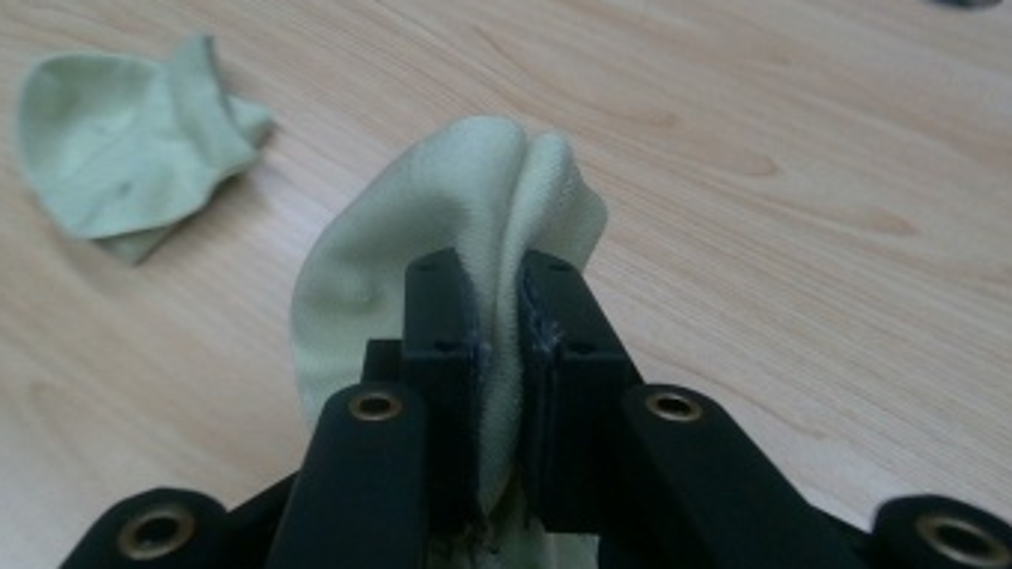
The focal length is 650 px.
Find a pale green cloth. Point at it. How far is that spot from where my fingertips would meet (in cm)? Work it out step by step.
Where the fingertips would meet: pixel (472, 314), depth ≈ 11.2 cm
Pale green cloth: pixel (135, 129), depth ≈ 24.7 cm
Ahead = object depth − fingertip depth = 24.7 − 11.2 = 13.5 cm
Right of the fingertips ≈ -11.8 cm
Down from the fingertips ≈ -6.3 cm
Distance = √(ahead² + right² + down²) = √(13.5² + (-11.8)² + (-6.3)²) = 19.0 cm
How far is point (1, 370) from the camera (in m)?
0.208
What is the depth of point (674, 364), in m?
0.206
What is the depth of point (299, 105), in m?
0.270
